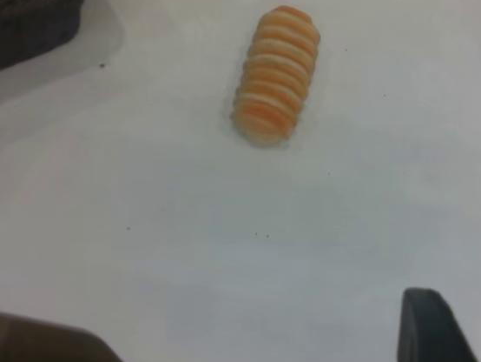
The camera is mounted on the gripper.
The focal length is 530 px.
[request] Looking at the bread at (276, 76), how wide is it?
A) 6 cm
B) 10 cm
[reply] A) 6 cm
